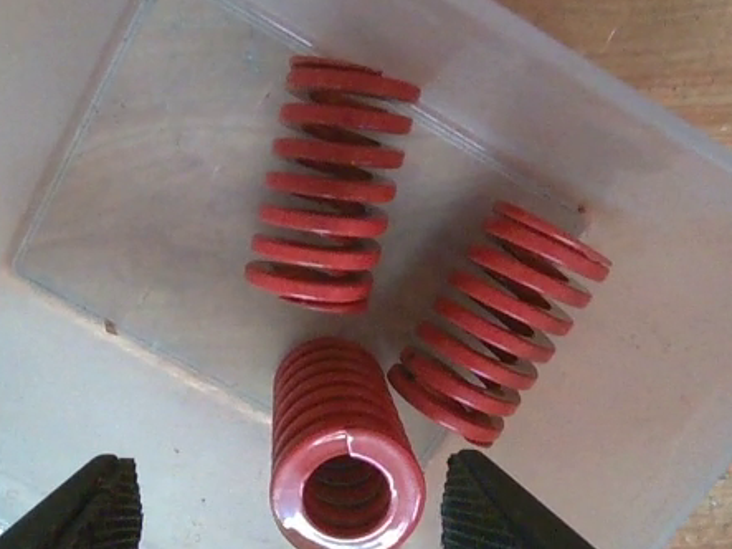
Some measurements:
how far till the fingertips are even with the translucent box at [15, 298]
Roughly 3.0 inches
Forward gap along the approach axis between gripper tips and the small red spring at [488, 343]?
Roughly 2.0 inches
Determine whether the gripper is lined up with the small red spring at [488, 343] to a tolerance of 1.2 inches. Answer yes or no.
No
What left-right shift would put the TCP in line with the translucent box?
Left 3.0 inches
